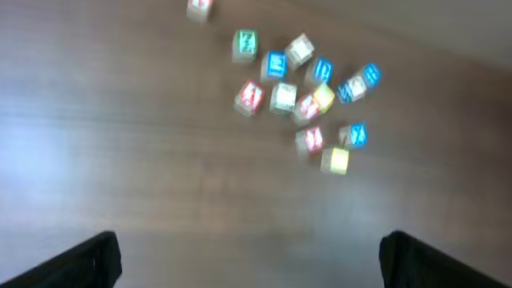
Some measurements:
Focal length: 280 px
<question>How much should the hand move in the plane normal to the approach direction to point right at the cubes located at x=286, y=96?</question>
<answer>0.045 meters right; 0.039 meters down</answer>
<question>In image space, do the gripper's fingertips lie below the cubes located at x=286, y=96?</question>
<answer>yes</answer>
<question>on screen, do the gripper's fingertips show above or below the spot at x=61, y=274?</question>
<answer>above</answer>
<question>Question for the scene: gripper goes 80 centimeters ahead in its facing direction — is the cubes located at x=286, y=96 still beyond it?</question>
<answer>no</answer>
